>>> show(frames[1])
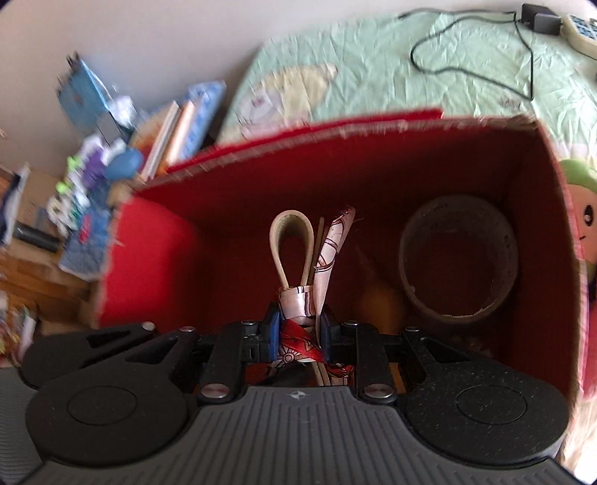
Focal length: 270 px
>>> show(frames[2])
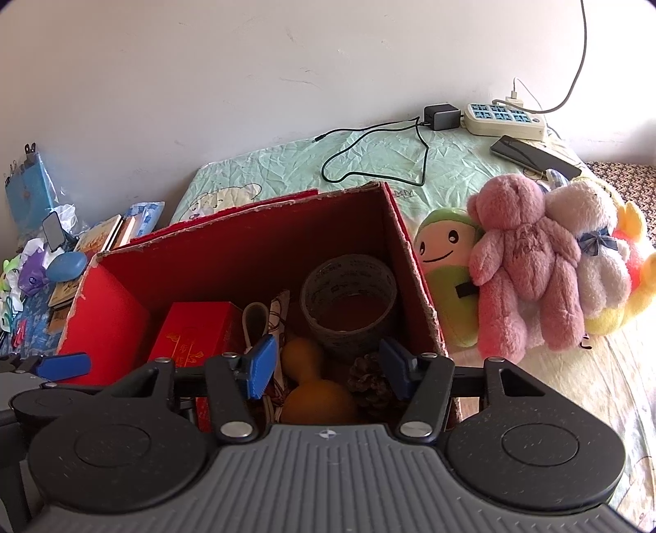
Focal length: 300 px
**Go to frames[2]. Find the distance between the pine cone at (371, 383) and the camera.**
The distance between the lens and the pine cone at (371, 383) is 21.0 centimetres.

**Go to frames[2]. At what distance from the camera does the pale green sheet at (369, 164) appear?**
The camera sees the pale green sheet at (369, 164) at a depth of 47.6 centimetres.

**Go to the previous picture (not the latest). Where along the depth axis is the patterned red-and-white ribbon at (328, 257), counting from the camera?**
The depth of the patterned red-and-white ribbon at (328, 257) is 12.2 centimetres.

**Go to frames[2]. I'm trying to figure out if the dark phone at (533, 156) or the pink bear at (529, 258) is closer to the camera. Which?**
Depth-wise, of the dark phone at (533, 156) and the pink bear at (529, 258), the nearer is the pink bear.

